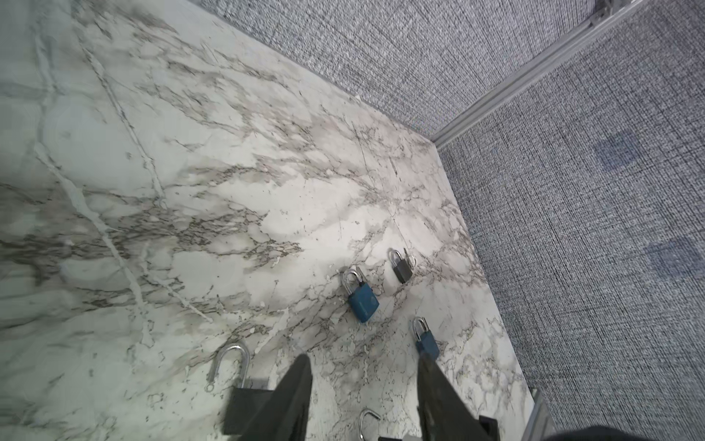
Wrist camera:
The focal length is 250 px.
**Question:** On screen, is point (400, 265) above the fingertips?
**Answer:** Yes.

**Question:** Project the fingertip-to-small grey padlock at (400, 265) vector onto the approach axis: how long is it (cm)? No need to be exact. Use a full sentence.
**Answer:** Along the tool axis, the small grey padlock at (400, 265) sits beyond the tool tip by 27 centimetres.

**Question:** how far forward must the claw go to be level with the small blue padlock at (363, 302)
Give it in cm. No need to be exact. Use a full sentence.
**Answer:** For the fingertips to be even with the small blue padlock at (363, 302), the arm must advance 18 centimetres.

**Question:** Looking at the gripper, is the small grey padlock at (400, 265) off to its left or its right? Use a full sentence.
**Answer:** With respect to the fingers, the small grey padlock at (400, 265) is located on the right.

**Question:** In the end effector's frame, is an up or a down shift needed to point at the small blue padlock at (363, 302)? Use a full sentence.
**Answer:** In the tool frame, pointing straight at the small blue padlock at (363, 302) requires the gripper to move down.

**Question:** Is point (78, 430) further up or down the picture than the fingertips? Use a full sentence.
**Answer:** In the picture, point (78, 430) appears further down.

